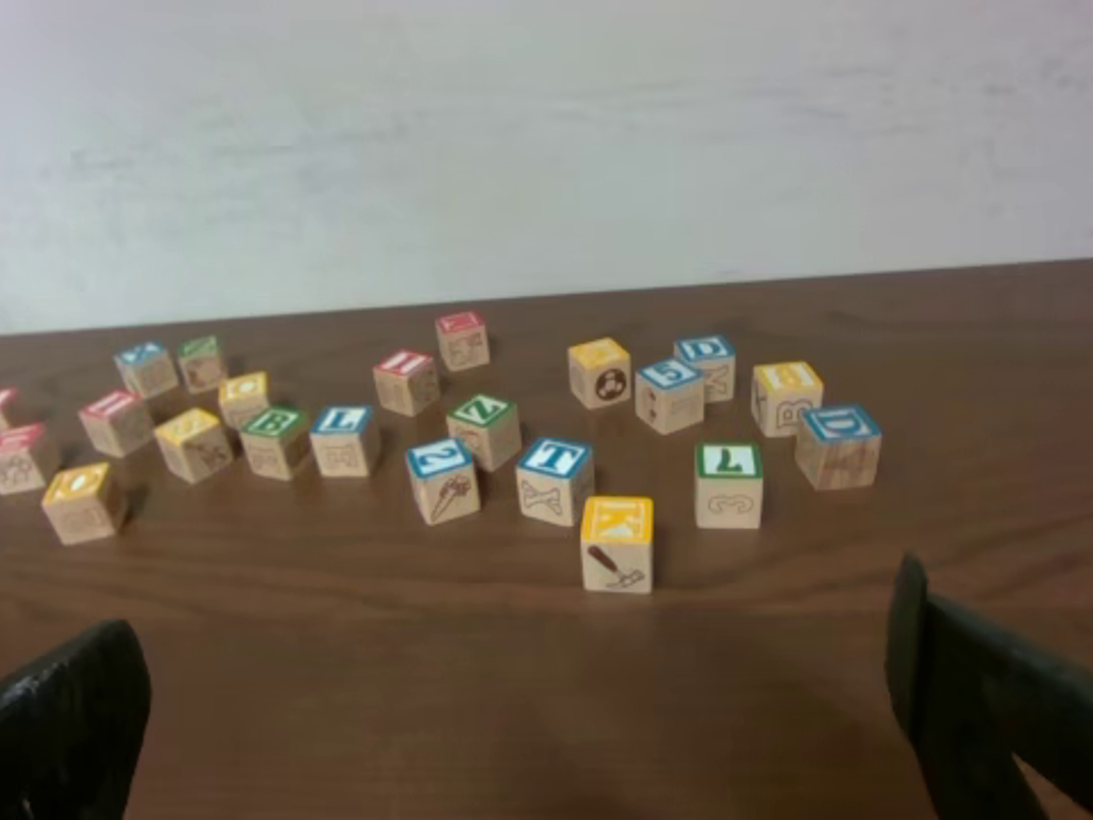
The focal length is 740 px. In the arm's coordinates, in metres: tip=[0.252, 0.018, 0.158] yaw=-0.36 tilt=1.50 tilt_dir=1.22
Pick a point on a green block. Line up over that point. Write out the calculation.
Green block: at (727, 458)
Where the gripper would land: below the picture
Gap right in the picture ≈ 0.093 m
Gap up in the picture ≈ 0.228 m
Picture right, in the arm's axes = (cos(yaw), sin(yaw)) = (cos(-0.36), sin(-0.36)) = (0.936, -0.352)
Picture up, in the arm's axes = (-sin(yaw), cos(yaw)) = (0.352, 0.936)
Move = gap right × picture right + gap up × picture up = 0.093 × (0.936, -0.352) + 0.228 × (0.352, 0.936) = (0.167, 0.181) m
Target = tip + move = (0.252, 0.018) + (0.167, 0.181) = (0.419, 0.199) m
Distance to move = √(0.167² + 0.181²) = 0.246 m
Lined up before the move (within 0.02 m)? 0.246 ≥ 0.02, so no
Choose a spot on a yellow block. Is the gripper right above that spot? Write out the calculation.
Yellow block: at (615, 513)
Where the gripper would land: below the picture
Gap right in the picture ≈ 0.035 m
Gap up in the picture ≈ 0.196 m
Picture right, in the arm's axes = (cos(yaw), sin(yaw)) = (cos(-0.36), sin(-0.36)) = (0.936, -0.352)
Picture up, in the arm's axes = (-sin(yaw), cos(yaw)) = (0.352, 0.936)
Move = gap right × picture right + gap up × picture up = 0.035 × (0.936, -0.352) + 0.196 × (0.352, 0.936) = (0.102, 0.171) m
Target = tip + move = (0.252, 0.018) + (0.102, 0.171) = (0.354, 0.189) m
Distance to move = √(0.102² + 0.171²) = 0.199 m
Lined up (within 0.02 m)? 0.199 ≥ 0.02, so no
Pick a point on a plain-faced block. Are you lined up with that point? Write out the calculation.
Plain-faced block: at (556, 465)
Where the gripper would land: below the picture
Gap right in the picture ≈ 0.012 m
Gap up in the picture ≈ 0.236 m
Picture right, in the arm's axes = (cos(yaw), sin(yaw)) = (cos(-0.36), sin(-0.36)) = (0.936, -0.352)
Picture up, in the arm's axes = (-sin(yaw), cos(yaw)) = (0.352, 0.936)
Move = gap right × picture right + gap up × picture up = 0.012 × (0.936, -0.352) + 0.236 × (0.352, 0.936) = (0.094, 0.217) m
Target = tip + move = (0.252, 0.018) + (0.094, 0.217) = (0.346, 0.235) m
Distance to move = √(0.094² + 0.217²) = 0.236 m
Lined up (within 0.02 m)? 0.236 ≥ 0.02, so no
